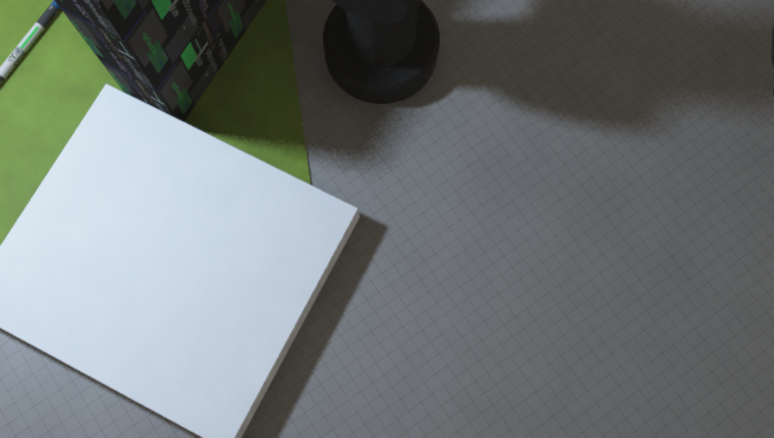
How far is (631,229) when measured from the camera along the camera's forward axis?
2.332 ft

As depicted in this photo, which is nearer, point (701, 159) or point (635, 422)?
point (635, 422)

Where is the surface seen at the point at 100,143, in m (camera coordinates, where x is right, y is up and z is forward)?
(-0.249, 0.065, 0.691)

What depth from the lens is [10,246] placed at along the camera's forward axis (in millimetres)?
667

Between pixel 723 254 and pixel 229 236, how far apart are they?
1.422 feet

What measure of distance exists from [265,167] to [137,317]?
16.4 centimetres

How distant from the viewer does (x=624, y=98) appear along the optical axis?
743 millimetres

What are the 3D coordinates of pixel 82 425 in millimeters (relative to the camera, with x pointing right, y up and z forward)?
(-254, -172, 663)

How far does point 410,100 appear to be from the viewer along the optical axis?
74.0cm

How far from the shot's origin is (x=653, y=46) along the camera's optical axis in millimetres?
757

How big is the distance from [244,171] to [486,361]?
26.5cm

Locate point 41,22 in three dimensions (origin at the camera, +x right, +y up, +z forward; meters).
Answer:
(-0.323, 0.184, 0.744)

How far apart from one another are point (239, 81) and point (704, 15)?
449mm

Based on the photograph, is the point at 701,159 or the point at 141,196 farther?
the point at 701,159

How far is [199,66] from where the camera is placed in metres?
0.699

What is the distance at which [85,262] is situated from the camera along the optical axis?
66.4 cm

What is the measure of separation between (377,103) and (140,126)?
0.212m

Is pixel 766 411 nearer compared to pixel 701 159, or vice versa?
pixel 766 411

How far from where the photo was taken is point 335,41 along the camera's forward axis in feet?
2.349

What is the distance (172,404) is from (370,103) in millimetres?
317

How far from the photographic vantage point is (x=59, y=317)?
65.2cm
